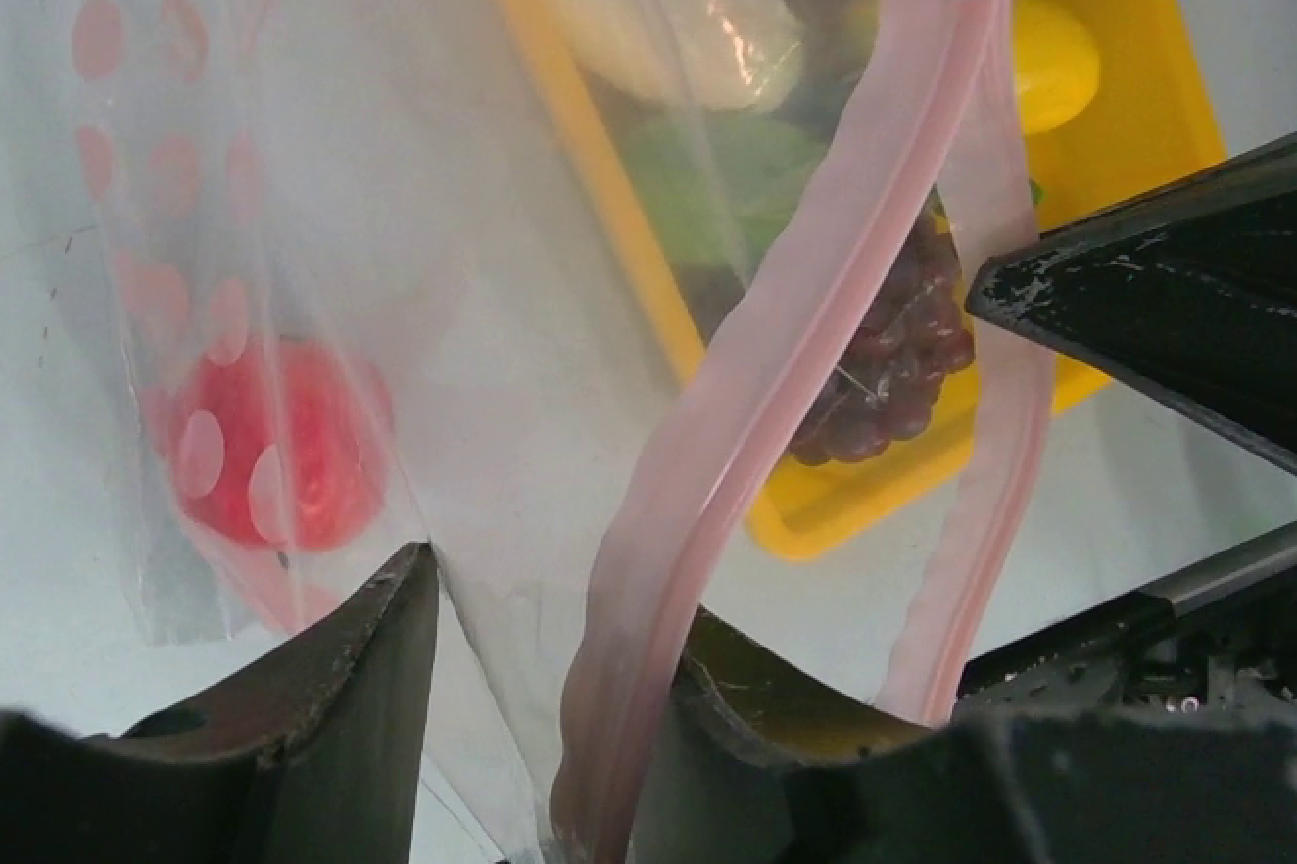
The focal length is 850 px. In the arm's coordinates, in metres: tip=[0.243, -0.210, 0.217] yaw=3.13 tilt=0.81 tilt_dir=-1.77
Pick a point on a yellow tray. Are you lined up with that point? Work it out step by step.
Yellow tray: at (1137, 140)
Spot straight below the gripper: (432, 462)
Gap right in the picture ≈ 0.298 m
Gap up in the picture ≈ 0.133 m
Picture right, in the arm's axes = (cos(yaw), sin(yaw)) = (cos(3.13), sin(3.13)) = (-1.000, 0.012)
Picture up, in the arm's axes = (-sin(yaw), cos(yaw)) = (-0.012, -1.000)
Move = gap right × picture right + gap up × picture up = 0.298 × (-1.000, 0.012) + 0.133 × (-0.012, -1.000) = (-0.300, -0.129) m
Goal = tip + move = (0.243, -0.210) + (-0.300, -0.129) = (-0.057, -0.339) m
Length of the move = √((-0.300)² + (-0.129)²) = 0.327 m
Lined up (within 0.02 m)? 0.327 ≥ 0.02, so no
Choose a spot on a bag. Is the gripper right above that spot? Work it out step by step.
Bag: at (463, 192)
Spot straight below the gripper: (432, 462)
Gap right in the picture ≈ 0.015 m
Gap up in the picture ≈ 0.110 m
Picture right, in the arm's axes = (cos(yaw), sin(yaw)) = (cos(3.13), sin(3.13)) = (-1.000, 0.012)
Picture up, in the arm's axes = (-sin(yaw), cos(yaw)) = (-0.012, -1.000)
Move = gap right × picture right + gap up × picture up = 0.015 × (-1.000, 0.012) + 0.110 × (-0.012, -1.000) = (-0.016, -0.110) m
Goal = tip + move = (0.243, -0.210) + (-0.016, -0.110) = (0.227, -0.320) m
Length of the move = √((-0.016)² + (-0.110)²) = 0.111 m
Lined up (within 0.02 m)? 0.111 ≥ 0.02, so no
